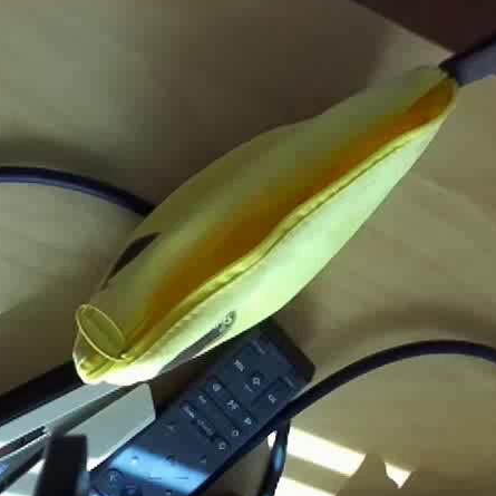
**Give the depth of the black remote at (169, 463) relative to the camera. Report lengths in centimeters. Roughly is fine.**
around 41 centimeters

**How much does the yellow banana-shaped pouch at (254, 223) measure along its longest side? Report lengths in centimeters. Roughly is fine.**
around 21 centimeters

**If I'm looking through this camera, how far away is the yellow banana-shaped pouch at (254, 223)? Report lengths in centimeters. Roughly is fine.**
around 35 centimeters

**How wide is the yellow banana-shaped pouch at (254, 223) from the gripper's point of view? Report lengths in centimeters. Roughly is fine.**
around 7 centimeters

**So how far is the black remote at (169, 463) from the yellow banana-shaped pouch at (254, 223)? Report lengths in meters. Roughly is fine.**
around 0.13 meters

